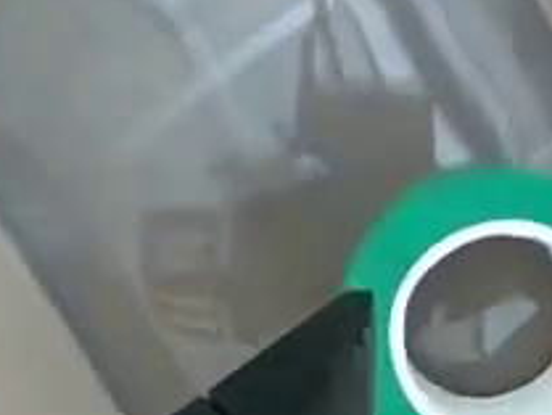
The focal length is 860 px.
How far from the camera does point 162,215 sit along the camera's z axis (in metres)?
0.19

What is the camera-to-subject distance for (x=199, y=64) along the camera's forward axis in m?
0.18

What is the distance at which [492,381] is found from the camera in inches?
7.08

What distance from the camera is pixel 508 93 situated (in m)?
0.18

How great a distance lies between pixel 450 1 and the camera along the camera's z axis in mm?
179

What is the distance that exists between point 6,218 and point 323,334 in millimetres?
118

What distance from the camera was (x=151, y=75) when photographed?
0.609ft

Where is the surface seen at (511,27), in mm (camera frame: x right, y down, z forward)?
(51, -39, 177)

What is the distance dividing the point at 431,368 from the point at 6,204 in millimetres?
96

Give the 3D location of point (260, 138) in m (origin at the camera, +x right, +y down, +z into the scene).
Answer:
(-0.003, -0.015, 0.184)

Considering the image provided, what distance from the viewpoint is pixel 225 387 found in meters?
0.08

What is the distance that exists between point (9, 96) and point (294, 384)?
0.430 feet

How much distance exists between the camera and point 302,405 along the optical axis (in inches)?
2.85

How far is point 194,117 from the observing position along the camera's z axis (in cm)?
18.5

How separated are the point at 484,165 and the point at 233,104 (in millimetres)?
55

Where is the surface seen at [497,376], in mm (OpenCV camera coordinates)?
(48, 37, 180)

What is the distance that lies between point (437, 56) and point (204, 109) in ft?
0.17
